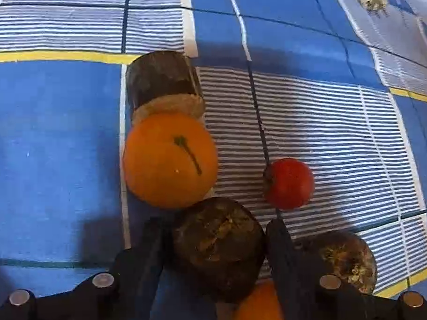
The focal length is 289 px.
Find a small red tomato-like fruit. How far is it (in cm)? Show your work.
Pixel: (289, 184)
Edge pixels: (289, 157), (289, 210)
Size in pixels = 210 - 157 = 53 px
Actual size ≈ 2.6 cm
Distance = focal length * actual size / size in pixels = 289 * 2.6 / 53 = 14.2 cm
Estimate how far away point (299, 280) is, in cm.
7.4
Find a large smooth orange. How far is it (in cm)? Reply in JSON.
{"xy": [170, 165], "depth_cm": 10.6}
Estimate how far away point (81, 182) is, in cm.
12.1
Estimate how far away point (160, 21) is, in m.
0.170
